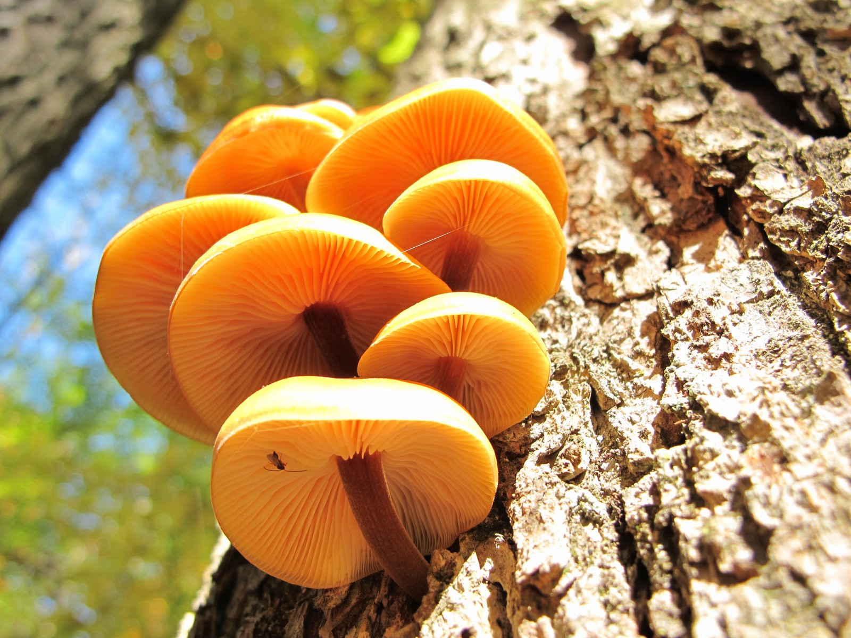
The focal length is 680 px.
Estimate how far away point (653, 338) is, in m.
0.113
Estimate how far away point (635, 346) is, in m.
0.113
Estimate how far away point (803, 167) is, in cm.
11.9
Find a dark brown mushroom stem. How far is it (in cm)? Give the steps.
Location: (383, 523)
Edges: (351, 459), (420, 598)
Size in the image = sqrt((420 - 351)**2 + (598 - 459)**2) = 155 px
Actual size ~ 2.4 cm
Distance = focal length * actual size / size in the image = 680 * 2.4 / 155 = 10.5 cm
